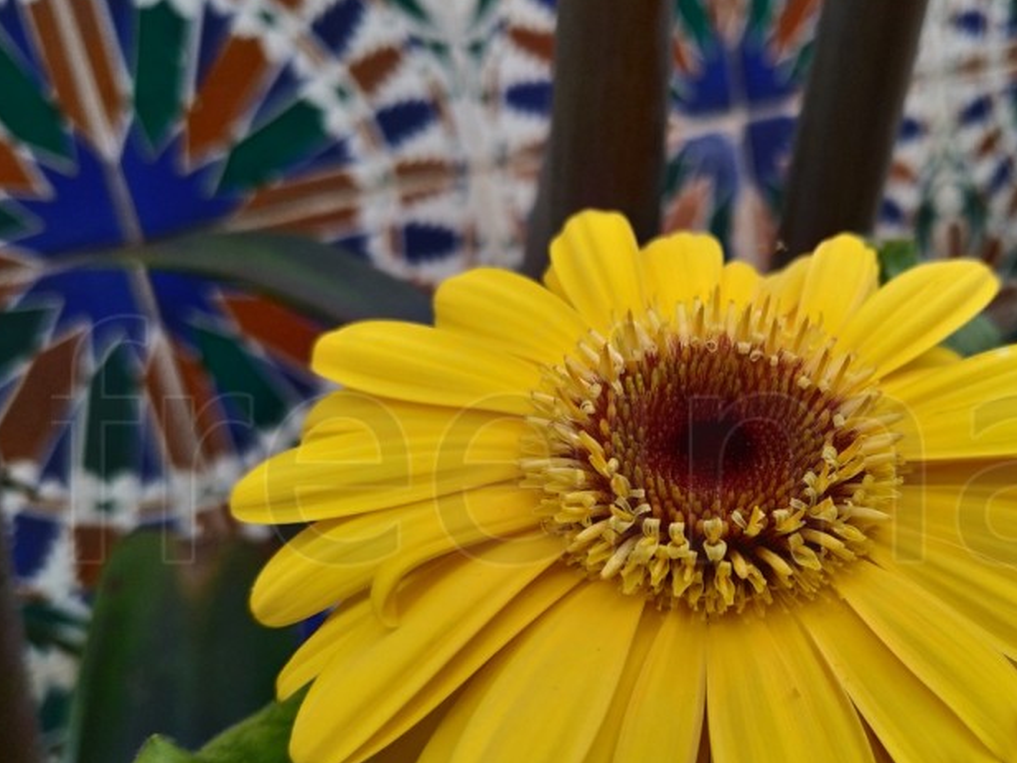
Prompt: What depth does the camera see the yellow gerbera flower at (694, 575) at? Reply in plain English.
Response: I'd say 0.154 m.

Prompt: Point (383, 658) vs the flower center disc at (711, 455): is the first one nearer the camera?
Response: Yes.

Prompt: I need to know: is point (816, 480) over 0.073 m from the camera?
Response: Yes.

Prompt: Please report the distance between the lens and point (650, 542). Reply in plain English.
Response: It's roughly 0.155 m from the lens.

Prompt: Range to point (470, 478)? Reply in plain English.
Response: That's 0.161 m.

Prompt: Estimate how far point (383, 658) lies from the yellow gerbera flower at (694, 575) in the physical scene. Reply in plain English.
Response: Approximately 0.032 m.

